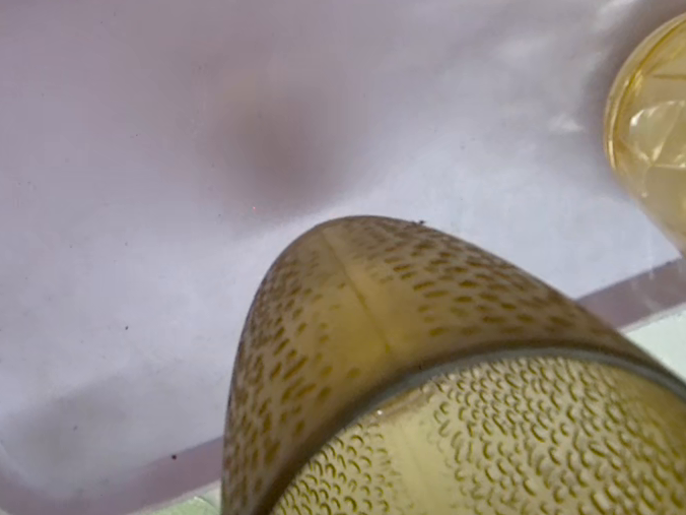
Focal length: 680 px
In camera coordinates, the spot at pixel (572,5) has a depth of 0.20 metres.
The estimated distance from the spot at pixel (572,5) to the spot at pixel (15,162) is 0.17 metres.
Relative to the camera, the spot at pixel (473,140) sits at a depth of 0.21 metres.
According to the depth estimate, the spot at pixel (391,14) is 0.19 metres from the camera.
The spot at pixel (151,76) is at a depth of 0.18 metres.
